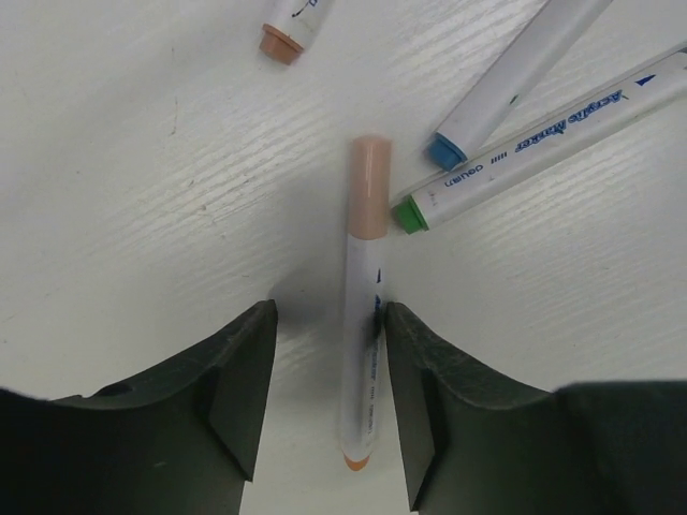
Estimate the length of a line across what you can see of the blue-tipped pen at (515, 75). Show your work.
Physical size: about 1.3 cm
Edge pixels: (497, 59), (531, 89)
Apparent size = sqrt((531 - 497)^2 + (89 - 59)^2) = 45 px
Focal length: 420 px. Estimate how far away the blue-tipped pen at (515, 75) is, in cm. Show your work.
Distance from the camera = focal length * physical size / apparent size = 420 * 1.3 / 45 = 12.1 cm
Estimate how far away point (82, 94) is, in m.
0.131
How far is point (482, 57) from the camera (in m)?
0.124
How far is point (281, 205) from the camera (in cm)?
14.0
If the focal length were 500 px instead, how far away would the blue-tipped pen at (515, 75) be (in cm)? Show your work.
Distance from the camera = focal length * physical size / apparent size = 500 * 1.3 / 45 = 14.4 cm
